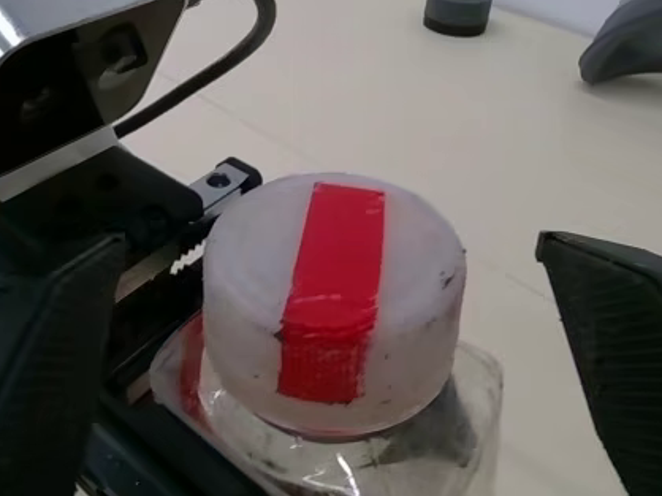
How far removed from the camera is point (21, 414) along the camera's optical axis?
63mm

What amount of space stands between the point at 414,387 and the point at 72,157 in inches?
3.89

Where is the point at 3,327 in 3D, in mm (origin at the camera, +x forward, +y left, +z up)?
(67, 37, -9)

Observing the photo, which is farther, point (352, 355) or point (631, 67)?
point (631, 67)

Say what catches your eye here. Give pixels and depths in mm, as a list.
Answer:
- cap (331, 298): 91 mm

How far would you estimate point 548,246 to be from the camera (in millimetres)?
104

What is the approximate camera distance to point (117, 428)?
0.416 feet

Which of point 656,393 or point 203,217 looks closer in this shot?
point 656,393

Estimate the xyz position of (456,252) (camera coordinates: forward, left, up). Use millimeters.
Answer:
(100, -19, -1)

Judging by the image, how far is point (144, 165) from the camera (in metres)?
0.15

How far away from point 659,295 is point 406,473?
4.3cm

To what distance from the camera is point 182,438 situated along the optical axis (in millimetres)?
122

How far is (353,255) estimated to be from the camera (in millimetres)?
96

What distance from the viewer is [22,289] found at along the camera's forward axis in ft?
0.24

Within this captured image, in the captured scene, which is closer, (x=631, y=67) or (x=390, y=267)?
(x=390, y=267)

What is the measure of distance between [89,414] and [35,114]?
58mm

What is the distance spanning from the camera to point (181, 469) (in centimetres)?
11.9
